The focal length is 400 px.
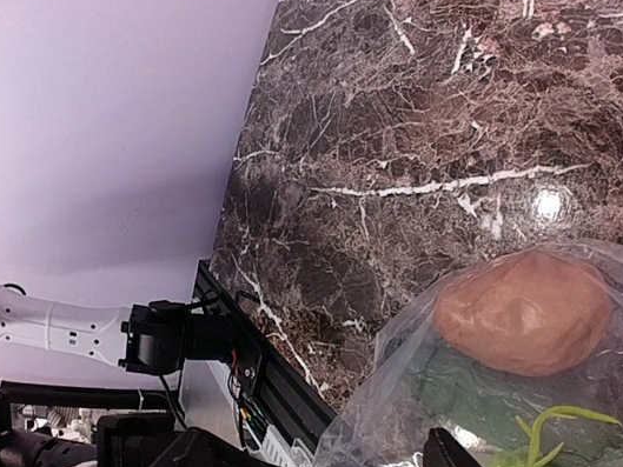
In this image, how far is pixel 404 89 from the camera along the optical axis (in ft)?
1.05

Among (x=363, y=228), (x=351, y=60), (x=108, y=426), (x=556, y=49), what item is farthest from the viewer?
(x=351, y=60)

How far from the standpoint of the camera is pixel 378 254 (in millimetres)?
320

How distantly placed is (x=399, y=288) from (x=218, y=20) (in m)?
0.56

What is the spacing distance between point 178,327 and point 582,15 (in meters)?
0.49

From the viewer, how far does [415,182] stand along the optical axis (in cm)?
29.8

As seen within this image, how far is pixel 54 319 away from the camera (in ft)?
1.28

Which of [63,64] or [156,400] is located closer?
[63,64]

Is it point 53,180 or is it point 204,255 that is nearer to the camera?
point 53,180

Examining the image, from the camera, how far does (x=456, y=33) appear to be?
0.905ft

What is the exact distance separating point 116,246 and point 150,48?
0.33m

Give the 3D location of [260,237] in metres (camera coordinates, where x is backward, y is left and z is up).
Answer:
(-0.505, 0.064, -0.004)

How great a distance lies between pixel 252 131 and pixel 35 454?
0.51m

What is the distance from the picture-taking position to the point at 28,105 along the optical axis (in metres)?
0.50

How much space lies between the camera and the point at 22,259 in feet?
1.83

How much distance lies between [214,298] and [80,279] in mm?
255

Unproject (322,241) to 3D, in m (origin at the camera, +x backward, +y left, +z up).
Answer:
(-0.392, -0.010, -0.008)

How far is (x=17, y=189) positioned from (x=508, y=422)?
2.282 ft

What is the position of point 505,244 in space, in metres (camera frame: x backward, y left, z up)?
(-0.225, -0.117, -0.006)

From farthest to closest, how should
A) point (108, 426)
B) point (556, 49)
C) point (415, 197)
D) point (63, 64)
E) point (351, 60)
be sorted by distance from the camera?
point (63, 64)
point (351, 60)
point (415, 197)
point (556, 49)
point (108, 426)

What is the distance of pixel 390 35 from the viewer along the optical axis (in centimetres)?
34.4

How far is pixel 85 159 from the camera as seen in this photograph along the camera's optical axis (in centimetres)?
56.7

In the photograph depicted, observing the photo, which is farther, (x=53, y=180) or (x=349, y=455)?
(x=53, y=180)
